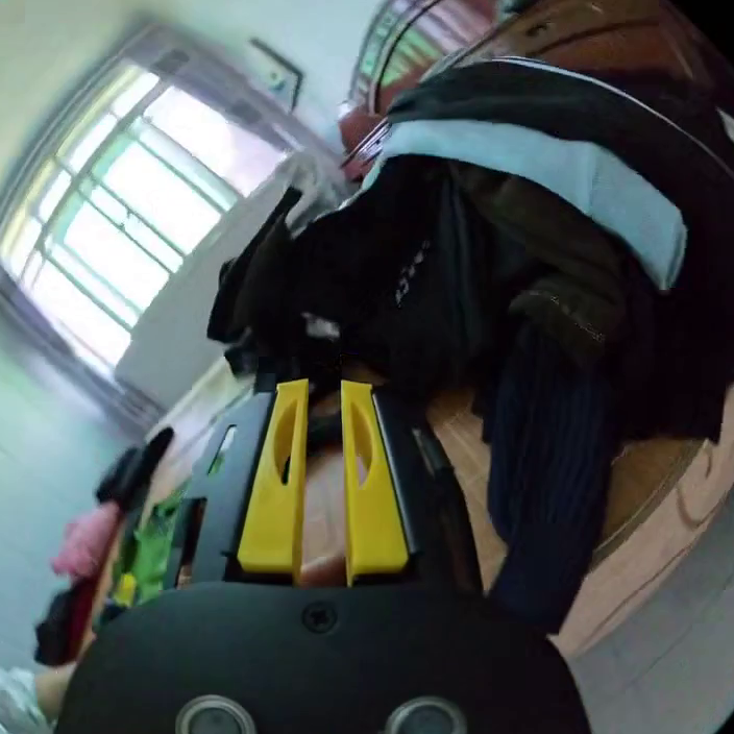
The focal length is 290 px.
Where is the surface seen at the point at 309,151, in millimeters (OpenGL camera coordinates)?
(-424, 1825, -2075)

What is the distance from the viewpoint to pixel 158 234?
204.5 centimetres

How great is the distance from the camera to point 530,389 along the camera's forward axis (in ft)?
0.800

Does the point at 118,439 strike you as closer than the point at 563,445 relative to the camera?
No

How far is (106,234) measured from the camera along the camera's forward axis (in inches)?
74.01

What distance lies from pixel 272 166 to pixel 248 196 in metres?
0.356

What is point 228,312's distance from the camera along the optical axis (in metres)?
0.495

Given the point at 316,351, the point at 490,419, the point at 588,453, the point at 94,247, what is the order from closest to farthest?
the point at 588,453, the point at 490,419, the point at 316,351, the point at 94,247

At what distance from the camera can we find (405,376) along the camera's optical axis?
41.5 centimetres

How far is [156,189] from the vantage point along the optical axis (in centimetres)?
191.8

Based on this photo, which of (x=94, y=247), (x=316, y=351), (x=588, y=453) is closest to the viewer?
(x=588, y=453)

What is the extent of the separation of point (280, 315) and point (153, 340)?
247.0 centimetres

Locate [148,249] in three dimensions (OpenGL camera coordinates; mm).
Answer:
(-1917, 1126, -2060)

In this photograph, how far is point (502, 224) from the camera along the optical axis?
0.292 meters

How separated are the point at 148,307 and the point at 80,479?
161.5 cm

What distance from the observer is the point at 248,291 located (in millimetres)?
485

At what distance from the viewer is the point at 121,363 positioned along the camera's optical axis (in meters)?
2.187

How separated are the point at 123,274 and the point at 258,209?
141.3cm

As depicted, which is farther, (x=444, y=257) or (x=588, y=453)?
(x=444, y=257)

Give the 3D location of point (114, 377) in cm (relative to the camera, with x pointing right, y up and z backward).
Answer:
(-247.0, -4.1, -218.0)

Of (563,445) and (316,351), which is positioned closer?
(563,445)

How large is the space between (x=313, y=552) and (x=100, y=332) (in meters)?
3.198

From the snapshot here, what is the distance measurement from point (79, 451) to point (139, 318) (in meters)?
1.327
